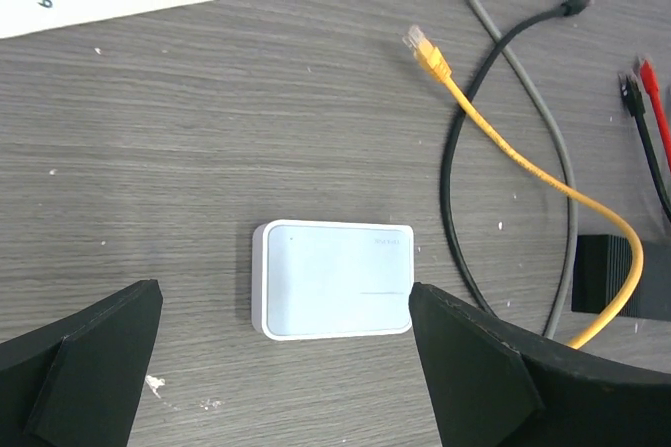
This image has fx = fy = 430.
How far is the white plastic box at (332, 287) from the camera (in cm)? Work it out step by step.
Real size: about 6.9 cm
Opposite edges: (332, 222), (332, 337)
Size in pixels = 337 - 222 = 115 px
Depth = focal length * real size / size in pixels = 430 * 6.9 / 115 = 25.8 cm
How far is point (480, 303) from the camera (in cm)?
32.3
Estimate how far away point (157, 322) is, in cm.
15.0
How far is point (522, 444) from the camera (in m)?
0.080
